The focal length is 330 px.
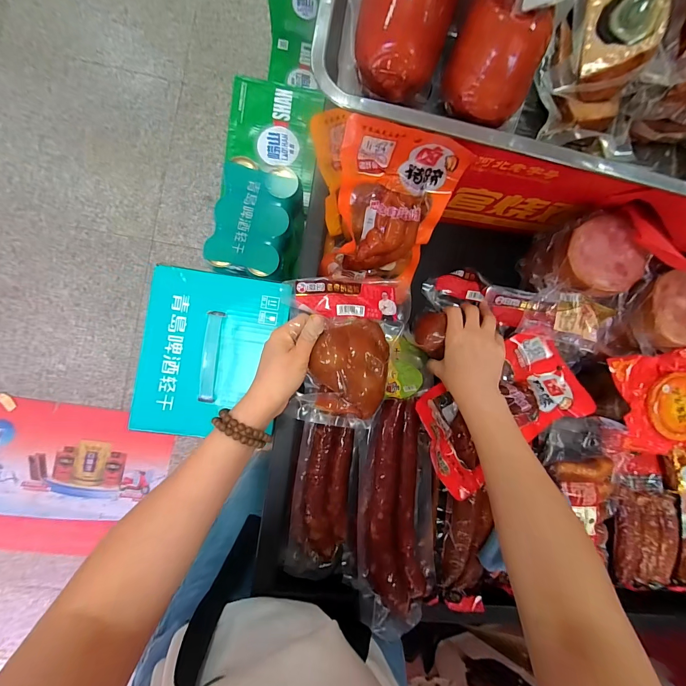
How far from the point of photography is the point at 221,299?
412 mm

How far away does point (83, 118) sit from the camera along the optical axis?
1.23m

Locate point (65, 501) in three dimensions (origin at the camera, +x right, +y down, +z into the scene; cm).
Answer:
(-94.1, 54.0, 110.8)

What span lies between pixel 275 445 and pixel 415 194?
0.33 m

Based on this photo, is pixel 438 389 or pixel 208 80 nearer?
pixel 438 389

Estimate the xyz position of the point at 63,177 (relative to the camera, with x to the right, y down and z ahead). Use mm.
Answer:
(-1019, -602, 1189)

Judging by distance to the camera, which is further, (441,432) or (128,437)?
(128,437)

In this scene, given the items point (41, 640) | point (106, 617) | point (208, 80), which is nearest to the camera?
point (41, 640)

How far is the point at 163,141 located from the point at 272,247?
1.08 meters

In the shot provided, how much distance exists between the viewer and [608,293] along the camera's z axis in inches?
15.41

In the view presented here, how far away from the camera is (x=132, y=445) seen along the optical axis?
3.777 feet

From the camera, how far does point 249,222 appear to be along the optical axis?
52.8 cm

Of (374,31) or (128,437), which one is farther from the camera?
(128,437)

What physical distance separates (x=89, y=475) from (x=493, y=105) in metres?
1.45

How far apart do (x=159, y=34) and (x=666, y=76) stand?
1.70 metres

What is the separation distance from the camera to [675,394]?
388 millimetres

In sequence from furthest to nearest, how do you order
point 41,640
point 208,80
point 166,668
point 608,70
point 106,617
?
point 208,80
point 166,668
point 608,70
point 106,617
point 41,640

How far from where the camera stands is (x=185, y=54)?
1.27m

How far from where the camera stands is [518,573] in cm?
27.3

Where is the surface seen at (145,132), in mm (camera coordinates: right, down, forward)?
(-747, -797, 1235)

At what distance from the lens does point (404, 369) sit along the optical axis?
0.44 m

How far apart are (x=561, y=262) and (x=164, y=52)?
1640 millimetres

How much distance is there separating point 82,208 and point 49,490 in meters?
0.99
